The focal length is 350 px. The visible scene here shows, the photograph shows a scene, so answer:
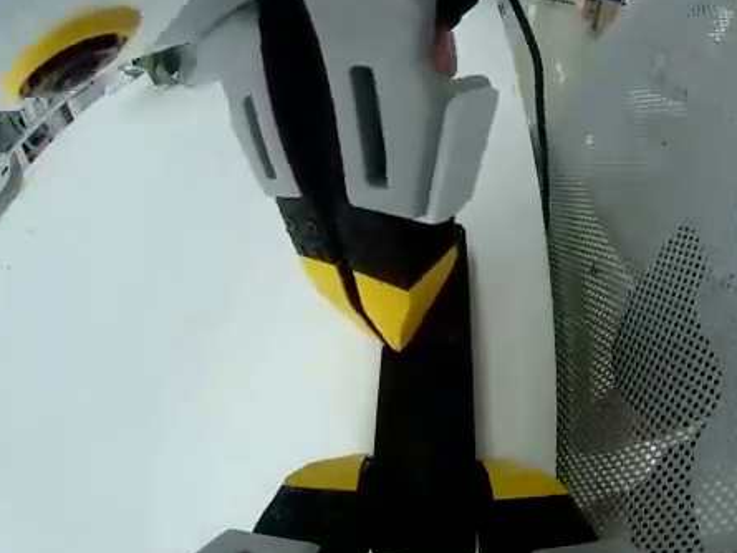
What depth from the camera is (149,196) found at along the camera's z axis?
0.886 ft

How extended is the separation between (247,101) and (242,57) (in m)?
0.015

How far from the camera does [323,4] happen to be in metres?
0.052

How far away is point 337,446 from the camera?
13.2 cm

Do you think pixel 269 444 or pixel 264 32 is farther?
pixel 269 444

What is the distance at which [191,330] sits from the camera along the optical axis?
0.177 meters

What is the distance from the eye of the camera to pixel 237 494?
123 millimetres

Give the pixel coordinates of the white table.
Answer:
(128,389)

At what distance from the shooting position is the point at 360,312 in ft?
0.400

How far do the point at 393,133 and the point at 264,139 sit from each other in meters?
0.048

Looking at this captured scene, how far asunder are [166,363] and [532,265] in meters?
0.205

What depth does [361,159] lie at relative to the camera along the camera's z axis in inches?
2.93

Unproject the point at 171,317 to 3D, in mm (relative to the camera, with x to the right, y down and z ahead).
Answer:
(-119, 23, 185)

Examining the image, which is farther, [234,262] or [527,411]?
[234,262]

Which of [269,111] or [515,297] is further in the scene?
[515,297]

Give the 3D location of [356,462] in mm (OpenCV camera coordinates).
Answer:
(-5, 56, 95)

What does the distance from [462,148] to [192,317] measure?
0.175m

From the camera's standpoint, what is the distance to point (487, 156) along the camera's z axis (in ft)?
0.747

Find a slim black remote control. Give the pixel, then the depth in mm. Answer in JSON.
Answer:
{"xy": [423, 406], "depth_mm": 126}

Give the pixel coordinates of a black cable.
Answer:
[539,75]
